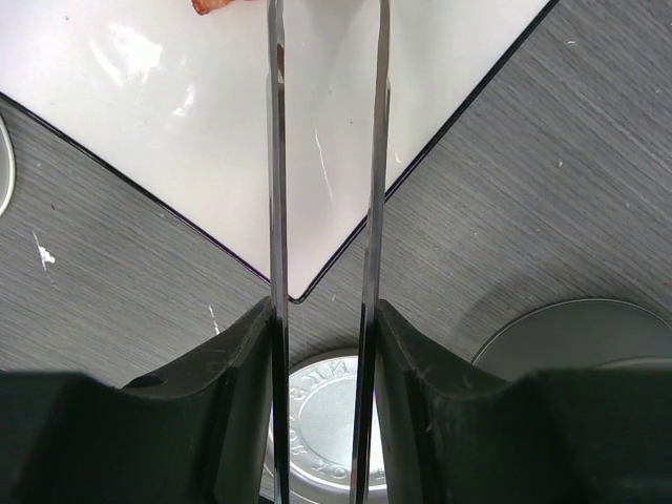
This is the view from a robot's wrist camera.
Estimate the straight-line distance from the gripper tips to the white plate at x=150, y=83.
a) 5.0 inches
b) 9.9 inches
a) 5.0 inches
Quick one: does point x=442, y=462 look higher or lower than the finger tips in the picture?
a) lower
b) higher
a) lower
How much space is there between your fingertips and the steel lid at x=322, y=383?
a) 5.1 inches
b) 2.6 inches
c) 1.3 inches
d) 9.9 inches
a) 5.1 inches
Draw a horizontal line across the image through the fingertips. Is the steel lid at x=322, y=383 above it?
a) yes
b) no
b) no
